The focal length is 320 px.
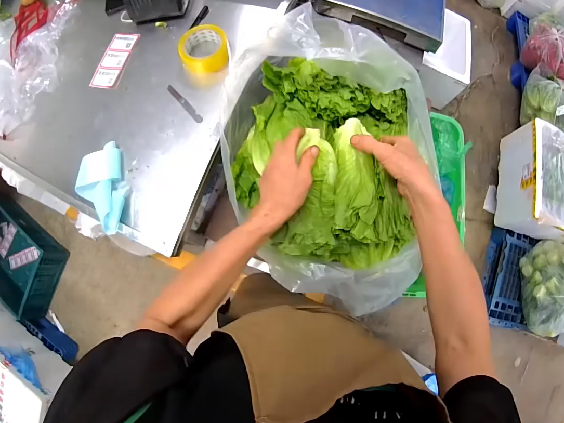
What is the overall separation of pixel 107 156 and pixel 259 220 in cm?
36.4

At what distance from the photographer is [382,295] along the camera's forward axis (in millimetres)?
472

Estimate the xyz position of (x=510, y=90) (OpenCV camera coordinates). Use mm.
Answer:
(1426, -727, 1512)

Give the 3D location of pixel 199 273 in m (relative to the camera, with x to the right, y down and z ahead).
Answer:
(-0.102, 0.077, 0.383)

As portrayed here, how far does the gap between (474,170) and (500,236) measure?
38.4 centimetres

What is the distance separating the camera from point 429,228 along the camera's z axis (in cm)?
37.1

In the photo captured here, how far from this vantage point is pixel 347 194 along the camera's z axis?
43.5cm

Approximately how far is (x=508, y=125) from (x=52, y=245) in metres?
2.53

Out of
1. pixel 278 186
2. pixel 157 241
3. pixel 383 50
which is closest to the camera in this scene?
pixel 278 186

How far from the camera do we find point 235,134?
0.61 metres

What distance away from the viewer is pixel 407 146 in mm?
412

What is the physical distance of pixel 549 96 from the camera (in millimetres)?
1104

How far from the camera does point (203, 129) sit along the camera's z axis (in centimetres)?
59.5

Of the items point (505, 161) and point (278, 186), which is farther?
point (505, 161)

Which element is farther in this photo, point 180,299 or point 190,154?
point 190,154

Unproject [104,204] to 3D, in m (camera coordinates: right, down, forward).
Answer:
(-0.328, -0.009, 0.526)

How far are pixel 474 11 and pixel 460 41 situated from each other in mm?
957

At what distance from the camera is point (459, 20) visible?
1.24 meters

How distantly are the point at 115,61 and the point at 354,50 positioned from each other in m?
0.54

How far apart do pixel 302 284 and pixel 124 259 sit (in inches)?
48.28

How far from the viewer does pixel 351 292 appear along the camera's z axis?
50.3 cm

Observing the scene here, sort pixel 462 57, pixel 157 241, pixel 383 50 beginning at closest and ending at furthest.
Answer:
pixel 383 50 < pixel 157 241 < pixel 462 57

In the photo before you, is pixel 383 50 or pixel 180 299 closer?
pixel 180 299
